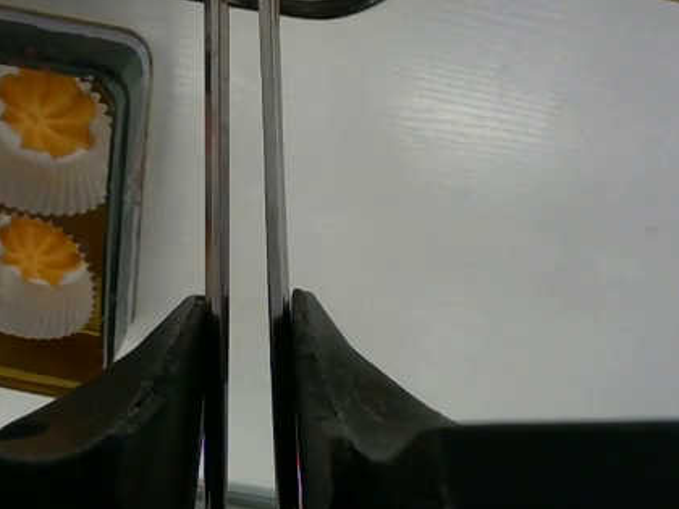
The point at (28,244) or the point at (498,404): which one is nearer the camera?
the point at (28,244)
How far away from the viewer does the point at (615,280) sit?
roughly 13.0 inches
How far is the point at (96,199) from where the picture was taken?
roughly 10.6 inches
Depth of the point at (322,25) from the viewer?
roughly 10.0 inches
